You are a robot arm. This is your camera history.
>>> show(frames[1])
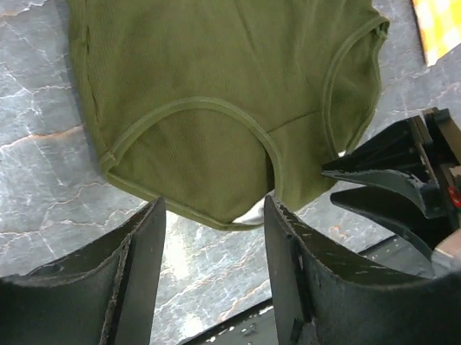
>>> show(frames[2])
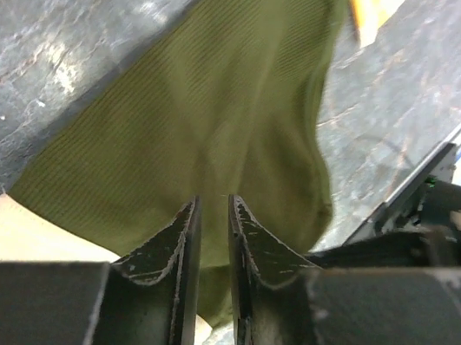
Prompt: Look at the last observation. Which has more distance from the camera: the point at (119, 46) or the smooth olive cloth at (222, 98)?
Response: the smooth olive cloth at (222, 98)

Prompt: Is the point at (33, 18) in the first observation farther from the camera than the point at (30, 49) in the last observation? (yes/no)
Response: yes

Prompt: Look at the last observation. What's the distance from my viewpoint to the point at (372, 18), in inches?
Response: around 10.0 in

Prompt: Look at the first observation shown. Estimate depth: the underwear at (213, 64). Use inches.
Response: around 10.1 in

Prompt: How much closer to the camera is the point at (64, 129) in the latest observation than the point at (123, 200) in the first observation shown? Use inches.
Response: 3.9 in

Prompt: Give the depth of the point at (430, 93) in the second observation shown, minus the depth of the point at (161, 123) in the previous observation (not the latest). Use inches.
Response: 5.7 in

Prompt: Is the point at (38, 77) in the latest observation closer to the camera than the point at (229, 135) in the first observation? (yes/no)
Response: yes

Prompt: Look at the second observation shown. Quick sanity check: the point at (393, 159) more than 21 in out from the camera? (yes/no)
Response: no

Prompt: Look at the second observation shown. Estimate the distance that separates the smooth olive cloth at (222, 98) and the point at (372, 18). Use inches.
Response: around 5.9 in

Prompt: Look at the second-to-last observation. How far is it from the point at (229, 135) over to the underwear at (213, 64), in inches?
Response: around 2.2 in

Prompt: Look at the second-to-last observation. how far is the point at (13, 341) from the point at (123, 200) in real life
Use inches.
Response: around 7.8 in

